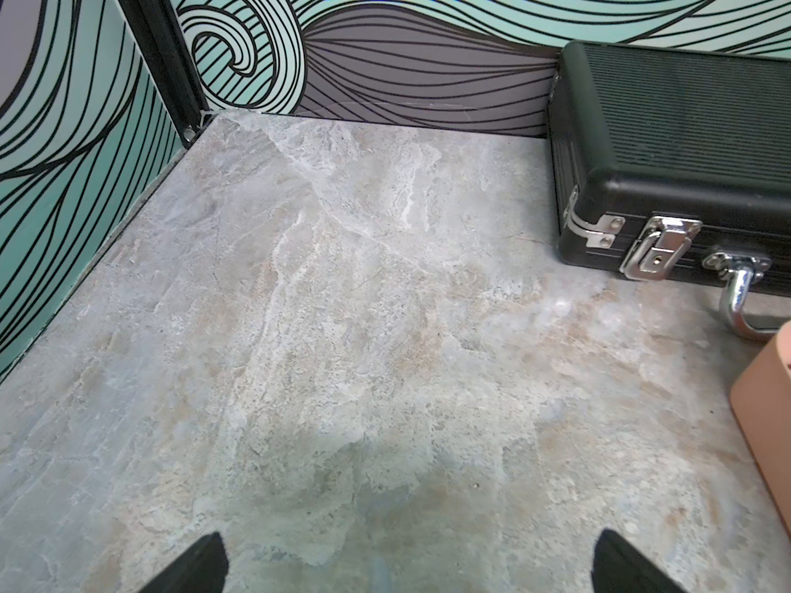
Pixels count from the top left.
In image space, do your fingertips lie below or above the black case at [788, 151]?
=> Below
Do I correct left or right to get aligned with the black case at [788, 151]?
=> Right
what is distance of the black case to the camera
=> 221 mm
